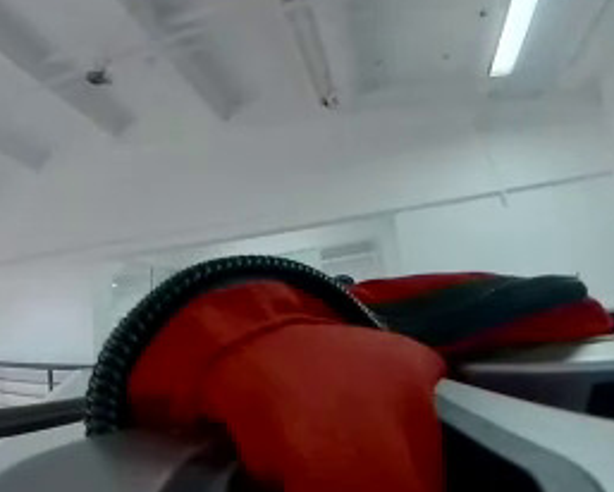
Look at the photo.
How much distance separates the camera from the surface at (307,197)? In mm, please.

Approximately 3607 millimetres.

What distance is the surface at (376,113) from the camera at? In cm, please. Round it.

Approximately 354 centimetres.

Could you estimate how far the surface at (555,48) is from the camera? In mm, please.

Approximately 2524 millimetres.

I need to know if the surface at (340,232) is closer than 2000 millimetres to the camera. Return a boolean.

False

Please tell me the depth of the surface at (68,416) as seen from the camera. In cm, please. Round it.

Approximately 107 centimetres.

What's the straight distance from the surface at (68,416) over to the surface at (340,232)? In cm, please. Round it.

Approximately 362 centimetres.

